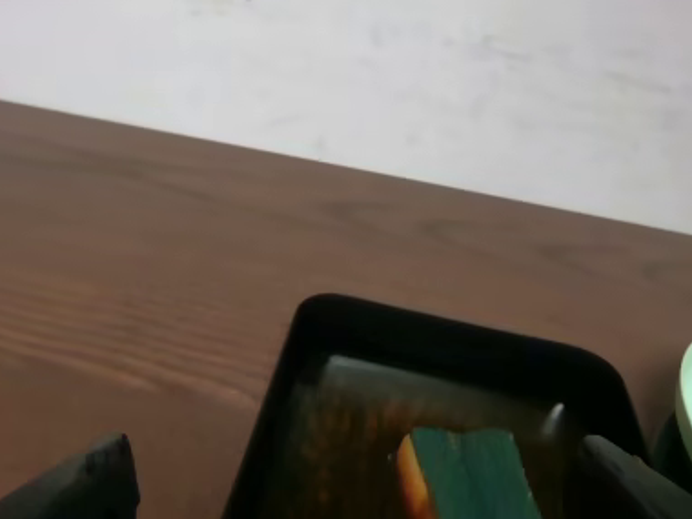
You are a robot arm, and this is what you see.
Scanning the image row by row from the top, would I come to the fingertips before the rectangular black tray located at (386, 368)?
No.
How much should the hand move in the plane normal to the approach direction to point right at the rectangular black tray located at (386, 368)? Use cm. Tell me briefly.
Move the gripper 2.0cm right and 14.4cm down.
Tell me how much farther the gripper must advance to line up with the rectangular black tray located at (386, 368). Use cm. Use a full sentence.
For the fingertips to be even with the rectangular black tray, the arm must advance 21.9cm.
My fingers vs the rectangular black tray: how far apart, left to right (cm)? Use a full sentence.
The side-to-side move that centers the gripper on the rectangular black tray is 2.0cm right.
